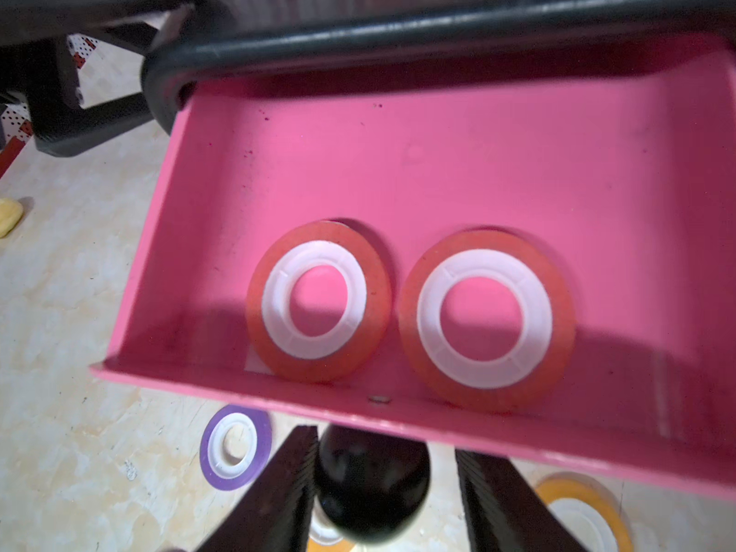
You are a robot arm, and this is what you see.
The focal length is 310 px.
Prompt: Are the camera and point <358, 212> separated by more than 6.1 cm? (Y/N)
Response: Y

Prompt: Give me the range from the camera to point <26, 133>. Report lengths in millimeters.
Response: 505 mm

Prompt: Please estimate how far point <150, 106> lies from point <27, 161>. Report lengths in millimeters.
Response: 548 mm

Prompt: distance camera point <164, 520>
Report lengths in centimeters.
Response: 23.8 cm

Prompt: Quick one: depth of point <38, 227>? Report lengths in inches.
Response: 15.9 in

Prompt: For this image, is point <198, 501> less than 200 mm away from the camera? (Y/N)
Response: N

